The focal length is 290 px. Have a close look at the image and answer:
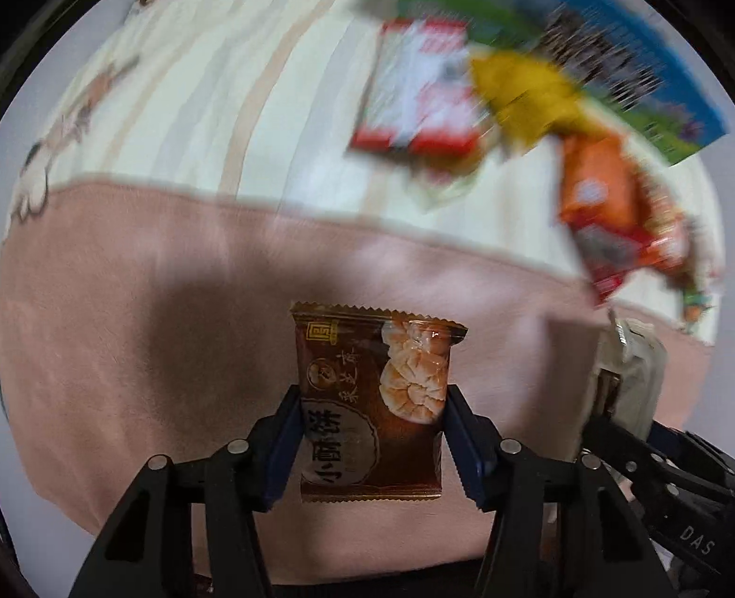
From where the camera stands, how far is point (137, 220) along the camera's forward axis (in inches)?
4.76

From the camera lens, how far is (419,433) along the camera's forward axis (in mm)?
94

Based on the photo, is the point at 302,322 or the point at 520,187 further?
the point at 520,187

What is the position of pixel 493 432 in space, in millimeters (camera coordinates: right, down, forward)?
(41, 43, 80)

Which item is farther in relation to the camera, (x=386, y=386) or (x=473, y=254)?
(x=473, y=254)

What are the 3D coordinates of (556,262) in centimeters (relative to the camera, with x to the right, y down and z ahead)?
(10.5, -2.2, 13.5)

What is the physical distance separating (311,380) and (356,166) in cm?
9.7

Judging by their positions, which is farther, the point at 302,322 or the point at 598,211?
the point at 598,211

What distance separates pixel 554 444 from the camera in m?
0.144

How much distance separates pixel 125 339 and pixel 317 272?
5.14 inches

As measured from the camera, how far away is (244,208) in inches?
4.98

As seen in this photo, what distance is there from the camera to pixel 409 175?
129mm

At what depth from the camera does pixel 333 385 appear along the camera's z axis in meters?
0.095

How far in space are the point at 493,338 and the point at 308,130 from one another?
140 mm

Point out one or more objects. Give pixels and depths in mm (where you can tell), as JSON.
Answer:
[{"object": "glossy brown plastic pastry packet", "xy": [370, 408], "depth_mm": 94}, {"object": "striped cream sheet", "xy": [206, 111], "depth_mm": 118}, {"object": "pink cloth", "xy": [135, 347]}]

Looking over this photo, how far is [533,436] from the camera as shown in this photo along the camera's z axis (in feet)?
0.468

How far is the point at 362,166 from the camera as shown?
12.8 centimetres

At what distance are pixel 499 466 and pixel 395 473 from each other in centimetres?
4.1
